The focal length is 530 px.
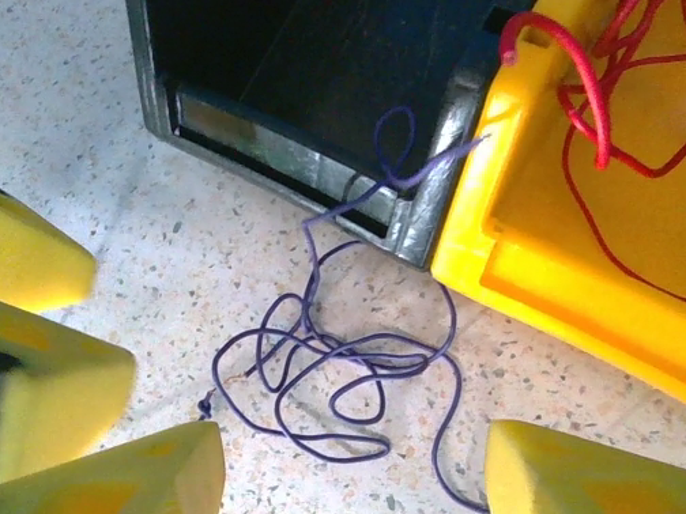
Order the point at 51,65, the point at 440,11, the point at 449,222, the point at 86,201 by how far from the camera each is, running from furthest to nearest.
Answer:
the point at 51,65 > the point at 86,201 > the point at 440,11 > the point at 449,222

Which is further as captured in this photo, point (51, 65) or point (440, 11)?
point (51, 65)

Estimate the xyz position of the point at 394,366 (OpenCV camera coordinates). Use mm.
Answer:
(18, 39, 192)

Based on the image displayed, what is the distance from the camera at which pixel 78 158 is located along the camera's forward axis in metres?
0.244

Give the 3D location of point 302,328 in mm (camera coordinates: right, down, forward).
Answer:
(-15, 27, 202)

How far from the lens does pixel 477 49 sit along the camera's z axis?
0.125m

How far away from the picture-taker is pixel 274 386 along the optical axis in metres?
0.201

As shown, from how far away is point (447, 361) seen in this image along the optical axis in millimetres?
189

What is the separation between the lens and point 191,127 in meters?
0.192

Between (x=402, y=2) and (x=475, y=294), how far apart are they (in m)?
0.131

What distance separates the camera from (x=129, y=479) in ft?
0.237

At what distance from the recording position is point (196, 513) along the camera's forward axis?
81mm

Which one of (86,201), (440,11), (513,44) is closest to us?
(513,44)

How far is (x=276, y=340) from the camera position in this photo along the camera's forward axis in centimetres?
20.5

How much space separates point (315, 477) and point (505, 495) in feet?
0.399

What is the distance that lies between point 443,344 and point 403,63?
11.2 centimetres

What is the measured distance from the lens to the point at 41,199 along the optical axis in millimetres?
244

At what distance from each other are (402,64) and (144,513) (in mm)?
189

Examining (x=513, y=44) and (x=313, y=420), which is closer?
(x=513, y=44)

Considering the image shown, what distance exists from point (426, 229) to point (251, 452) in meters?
0.109

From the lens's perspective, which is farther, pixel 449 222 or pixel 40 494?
pixel 449 222

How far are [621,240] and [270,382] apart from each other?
135 millimetres

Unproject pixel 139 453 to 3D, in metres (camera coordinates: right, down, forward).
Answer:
(-0.030, 0.029, 0.079)
